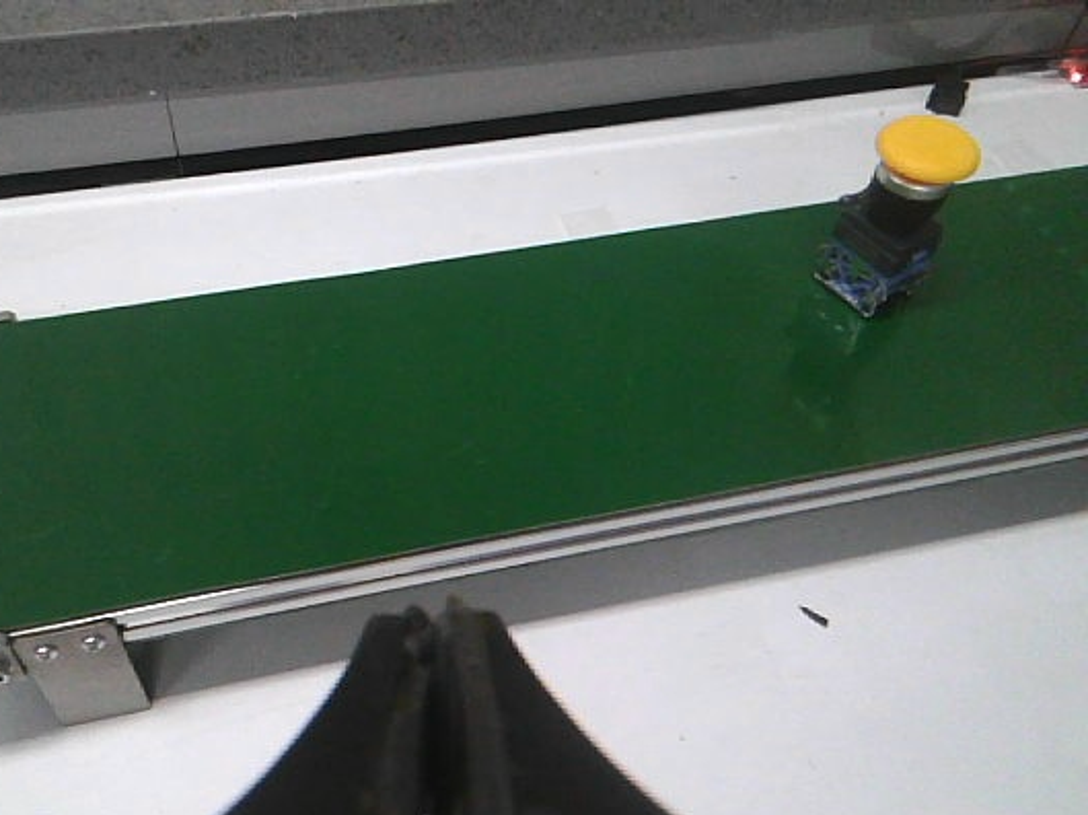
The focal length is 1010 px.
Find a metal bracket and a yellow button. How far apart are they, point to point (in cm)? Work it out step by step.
Metal bracket: at (81, 667), depth ≈ 35.5 cm
Yellow button: at (926, 149), depth ≈ 38.4 cm
Gap in the image plane ≈ 36.3 cm
Depth gap = 38.4 - 35.5 = 2.9 cm
Distance = √(gap in the image plane² + depth gap²) = √(36.3² + 2.9²) = 36.4 cm
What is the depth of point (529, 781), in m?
0.08
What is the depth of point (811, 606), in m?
0.43
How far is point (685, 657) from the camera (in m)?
0.41
